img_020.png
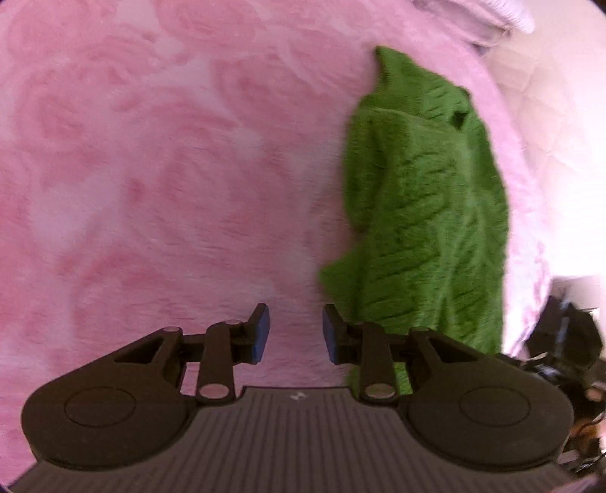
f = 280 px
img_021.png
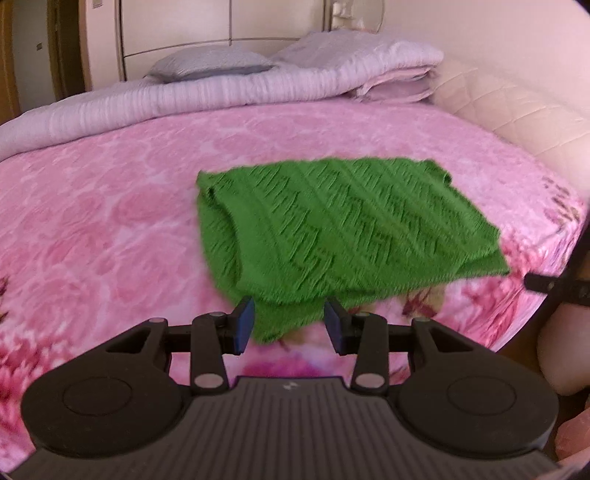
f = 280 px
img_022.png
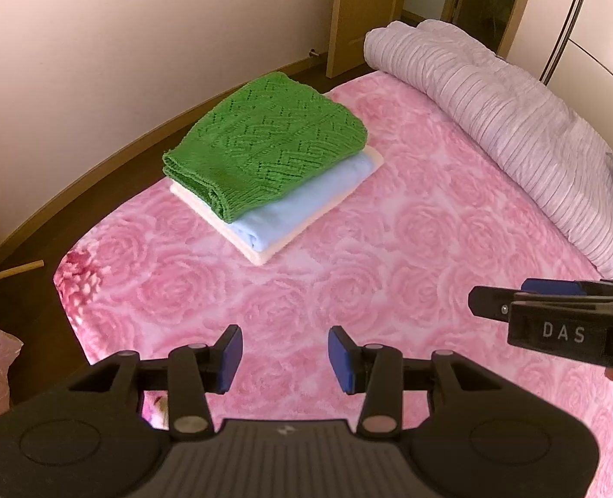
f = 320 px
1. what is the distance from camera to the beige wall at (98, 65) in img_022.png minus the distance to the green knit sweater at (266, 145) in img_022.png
about 15.0 inches
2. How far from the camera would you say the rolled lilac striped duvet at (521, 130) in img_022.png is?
about 22.6 inches
